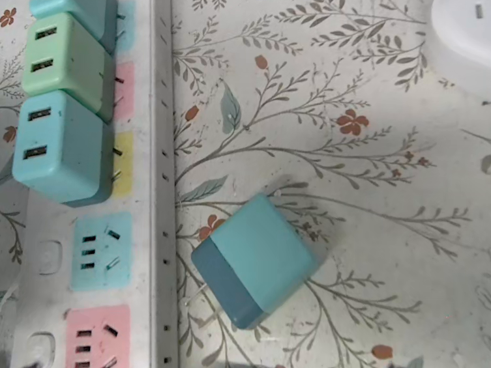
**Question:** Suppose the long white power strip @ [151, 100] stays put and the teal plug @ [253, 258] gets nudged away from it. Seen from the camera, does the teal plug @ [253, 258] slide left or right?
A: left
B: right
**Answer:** B: right

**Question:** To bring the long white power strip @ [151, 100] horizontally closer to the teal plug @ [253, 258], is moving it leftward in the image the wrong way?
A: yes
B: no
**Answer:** A: yes

